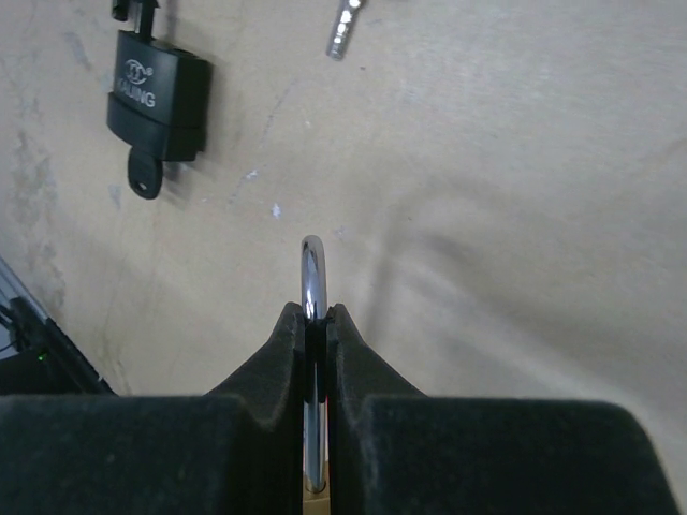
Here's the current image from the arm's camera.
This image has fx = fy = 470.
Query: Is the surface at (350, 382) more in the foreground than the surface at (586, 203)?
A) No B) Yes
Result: B) Yes
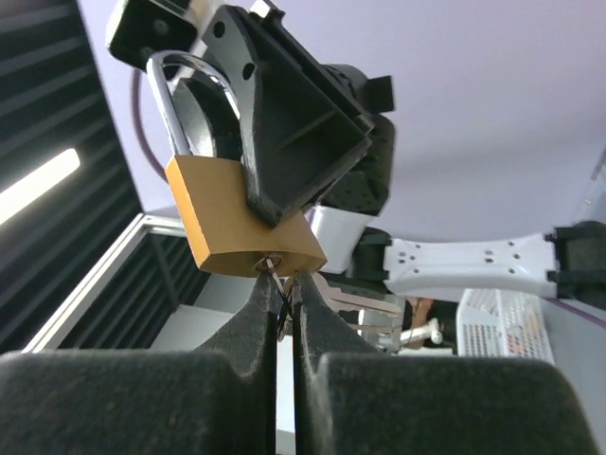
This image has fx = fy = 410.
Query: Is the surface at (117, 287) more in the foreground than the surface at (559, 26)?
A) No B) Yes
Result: A) No
